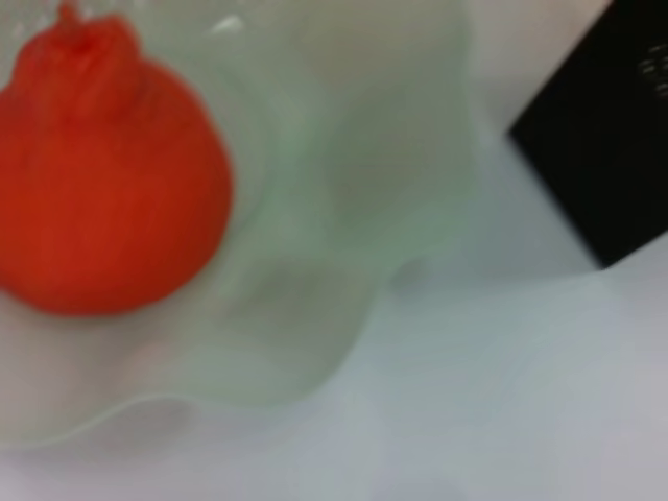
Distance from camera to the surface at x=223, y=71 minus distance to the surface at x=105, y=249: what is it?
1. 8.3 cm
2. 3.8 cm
1.
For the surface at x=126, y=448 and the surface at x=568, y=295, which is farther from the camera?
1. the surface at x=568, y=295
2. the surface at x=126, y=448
1.
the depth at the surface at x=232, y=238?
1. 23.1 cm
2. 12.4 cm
1.
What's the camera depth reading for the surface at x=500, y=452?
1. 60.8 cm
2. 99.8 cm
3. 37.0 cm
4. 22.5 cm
4.
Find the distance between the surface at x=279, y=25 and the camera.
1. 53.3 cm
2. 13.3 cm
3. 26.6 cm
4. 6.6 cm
3.
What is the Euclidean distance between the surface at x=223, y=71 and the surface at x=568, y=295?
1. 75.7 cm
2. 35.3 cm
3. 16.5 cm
3.
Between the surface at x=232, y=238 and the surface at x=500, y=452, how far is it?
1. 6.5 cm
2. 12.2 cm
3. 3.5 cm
2.
